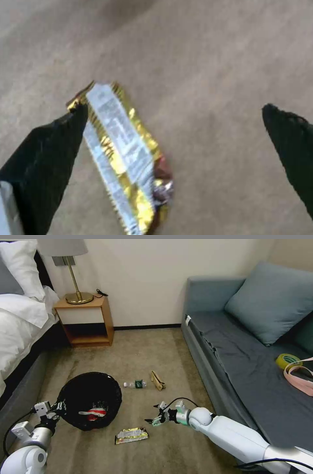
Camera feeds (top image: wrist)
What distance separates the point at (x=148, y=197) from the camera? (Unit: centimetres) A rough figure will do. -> 23 centimetres
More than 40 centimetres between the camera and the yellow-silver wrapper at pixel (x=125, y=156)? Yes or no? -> no
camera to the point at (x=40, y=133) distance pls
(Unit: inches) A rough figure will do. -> 4 inches
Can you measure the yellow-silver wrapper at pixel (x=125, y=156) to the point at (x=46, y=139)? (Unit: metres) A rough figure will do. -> 0.18 metres
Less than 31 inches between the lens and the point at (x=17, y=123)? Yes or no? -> yes
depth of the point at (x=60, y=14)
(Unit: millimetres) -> 411 millimetres
